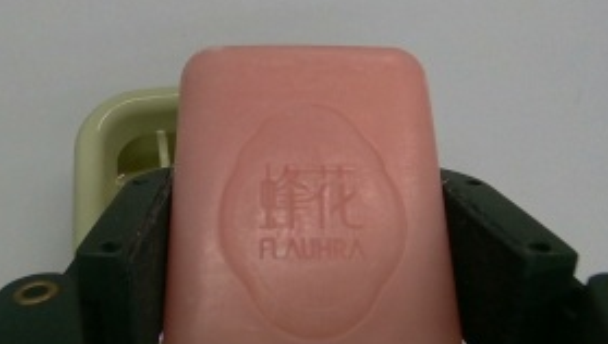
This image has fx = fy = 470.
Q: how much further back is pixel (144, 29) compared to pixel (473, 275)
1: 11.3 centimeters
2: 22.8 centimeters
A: 1
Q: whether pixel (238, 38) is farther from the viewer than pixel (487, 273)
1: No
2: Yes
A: 2
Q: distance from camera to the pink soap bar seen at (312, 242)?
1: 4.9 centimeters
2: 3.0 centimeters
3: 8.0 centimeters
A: 3
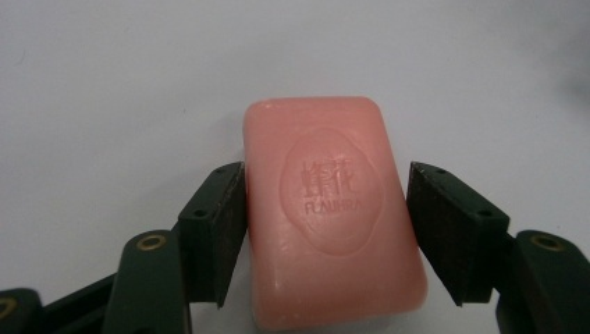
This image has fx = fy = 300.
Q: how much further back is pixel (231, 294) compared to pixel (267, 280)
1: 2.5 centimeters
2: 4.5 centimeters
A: 1
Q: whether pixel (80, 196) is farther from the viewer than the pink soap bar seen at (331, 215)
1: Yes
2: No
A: 1
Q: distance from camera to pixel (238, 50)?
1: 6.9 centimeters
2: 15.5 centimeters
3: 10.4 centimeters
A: 2
